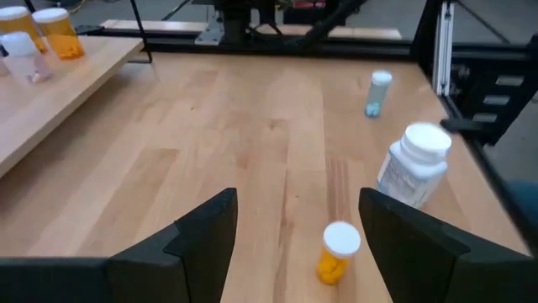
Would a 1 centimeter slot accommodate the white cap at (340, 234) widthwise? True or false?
False
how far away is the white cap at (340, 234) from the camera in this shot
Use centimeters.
Approximately 19.6 centimeters
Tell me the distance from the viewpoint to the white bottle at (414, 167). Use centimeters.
Approximately 24.4 centimeters
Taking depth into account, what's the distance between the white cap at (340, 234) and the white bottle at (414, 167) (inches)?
Approximately 4.0 inches
